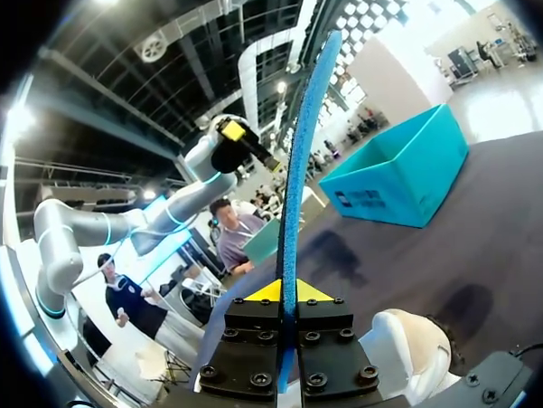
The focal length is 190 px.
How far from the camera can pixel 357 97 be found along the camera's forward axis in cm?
608.9

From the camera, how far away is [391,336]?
73mm

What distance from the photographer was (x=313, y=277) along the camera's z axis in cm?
41.6

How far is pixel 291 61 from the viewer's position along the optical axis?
5.899 metres

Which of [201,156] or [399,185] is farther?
[201,156]

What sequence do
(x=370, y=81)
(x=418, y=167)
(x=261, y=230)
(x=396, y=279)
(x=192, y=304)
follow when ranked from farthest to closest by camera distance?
(x=370, y=81) → (x=192, y=304) → (x=261, y=230) → (x=418, y=167) → (x=396, y=279)

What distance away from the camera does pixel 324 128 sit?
695.7 centimetres

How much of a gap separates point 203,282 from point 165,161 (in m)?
5.038

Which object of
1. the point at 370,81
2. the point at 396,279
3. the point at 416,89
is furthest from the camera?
the point at 370,81

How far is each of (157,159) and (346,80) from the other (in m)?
7.766

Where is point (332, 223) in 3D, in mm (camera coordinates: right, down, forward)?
(205, 66, 612)

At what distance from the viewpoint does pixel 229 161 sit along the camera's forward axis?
398mm

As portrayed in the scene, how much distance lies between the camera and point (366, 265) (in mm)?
308

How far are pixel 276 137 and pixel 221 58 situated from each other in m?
4.340

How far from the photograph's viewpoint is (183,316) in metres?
2.544

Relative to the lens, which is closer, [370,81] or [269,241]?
[269,241]

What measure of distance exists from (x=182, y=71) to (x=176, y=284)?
17.426 ft

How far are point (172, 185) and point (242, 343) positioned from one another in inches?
309.89

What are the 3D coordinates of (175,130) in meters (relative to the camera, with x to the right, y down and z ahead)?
(-3.534, -2.659, 5.962)

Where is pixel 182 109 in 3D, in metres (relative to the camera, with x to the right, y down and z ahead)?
(-3.071, -3.181, 5.419)

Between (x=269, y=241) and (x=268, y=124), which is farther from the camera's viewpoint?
(x=268, y=124)

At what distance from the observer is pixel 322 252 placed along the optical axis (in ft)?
1.611

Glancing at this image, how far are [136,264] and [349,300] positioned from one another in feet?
7.911
